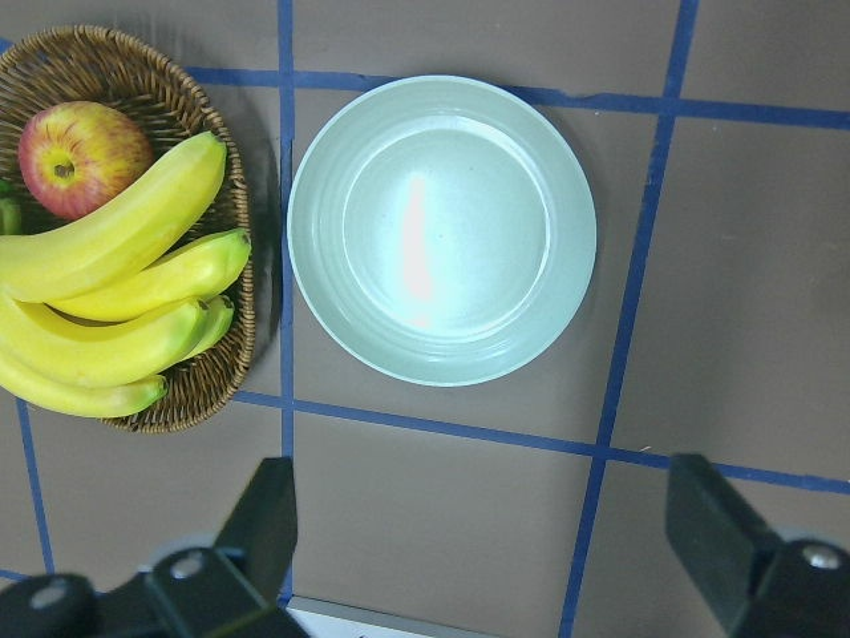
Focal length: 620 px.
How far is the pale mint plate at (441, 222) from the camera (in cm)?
39.3
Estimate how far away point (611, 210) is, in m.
0.390
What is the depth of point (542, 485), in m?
0.463
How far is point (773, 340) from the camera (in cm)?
39.9
